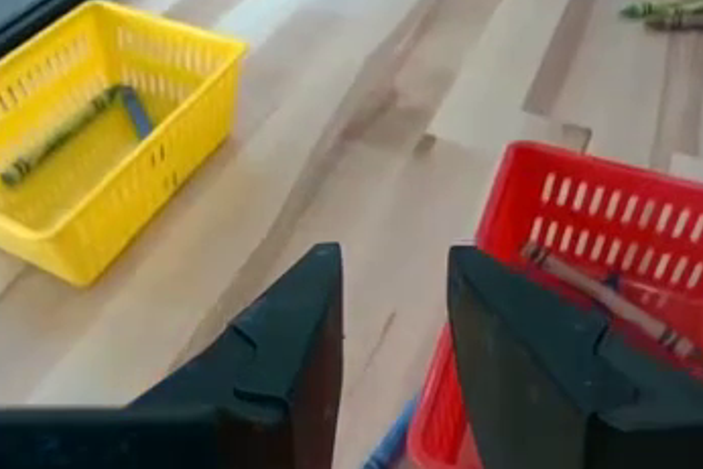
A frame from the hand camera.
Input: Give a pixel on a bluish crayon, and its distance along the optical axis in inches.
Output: <378, 453>, 9.7 in
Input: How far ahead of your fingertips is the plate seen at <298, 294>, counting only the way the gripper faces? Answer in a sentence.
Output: This photo doesn't show any plate.
